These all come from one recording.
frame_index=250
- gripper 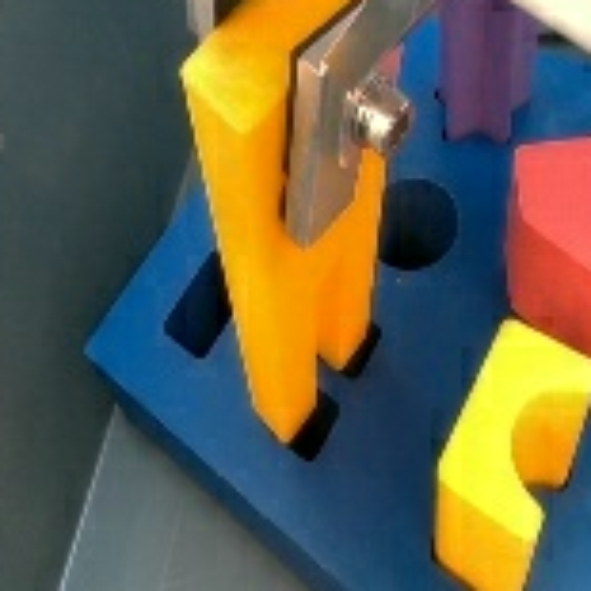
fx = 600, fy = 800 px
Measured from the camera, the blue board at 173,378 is 27 cm away.
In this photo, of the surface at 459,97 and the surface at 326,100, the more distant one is the surface at 459,97.
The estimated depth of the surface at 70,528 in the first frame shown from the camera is 30 cm.
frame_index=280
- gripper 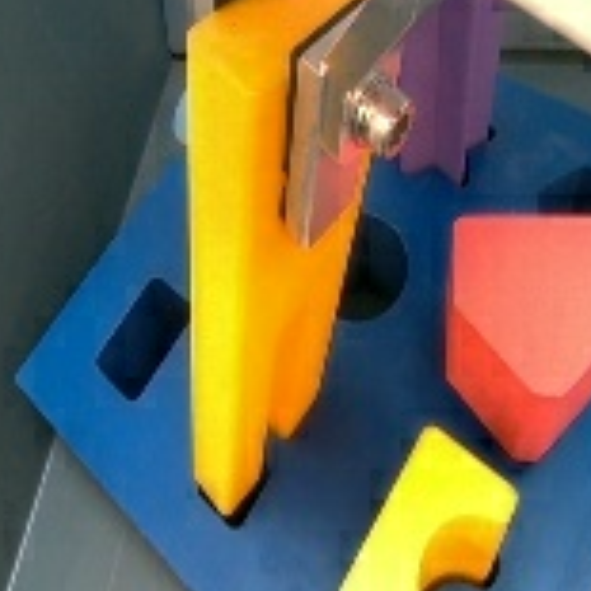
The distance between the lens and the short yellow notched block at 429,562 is 19 cm.
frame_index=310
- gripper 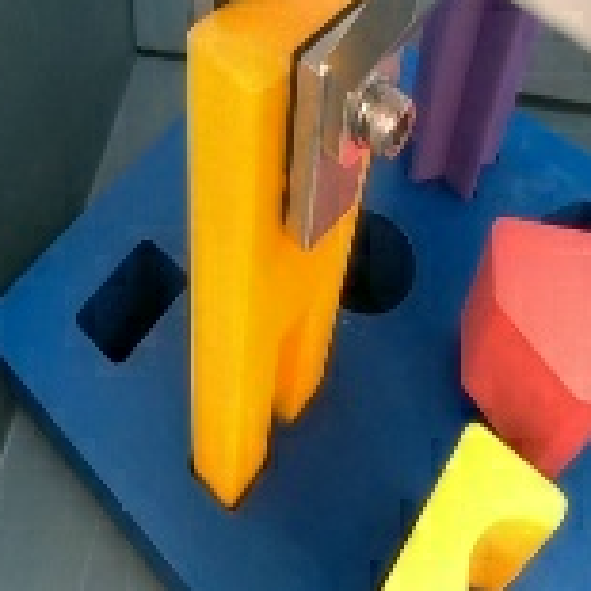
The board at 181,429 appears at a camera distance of 23 cm.
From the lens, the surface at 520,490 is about 18 cm away.
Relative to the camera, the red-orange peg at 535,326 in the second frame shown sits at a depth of 19 cm.
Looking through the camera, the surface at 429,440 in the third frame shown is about 23 cm away.
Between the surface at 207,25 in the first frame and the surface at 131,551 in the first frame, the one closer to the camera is the surface at 207,25 in the first frame.
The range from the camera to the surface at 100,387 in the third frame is 23 cm.
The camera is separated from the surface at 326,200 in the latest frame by 13 cm.
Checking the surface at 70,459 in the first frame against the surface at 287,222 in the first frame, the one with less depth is the surface at 287,222 in the first frame.
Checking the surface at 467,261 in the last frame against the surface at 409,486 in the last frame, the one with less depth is the surface at 409,486 in the last frame.
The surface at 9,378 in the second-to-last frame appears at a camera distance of 30 cm.
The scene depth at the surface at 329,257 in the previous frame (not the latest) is 19 cm.
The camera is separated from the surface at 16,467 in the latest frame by 27 cm.
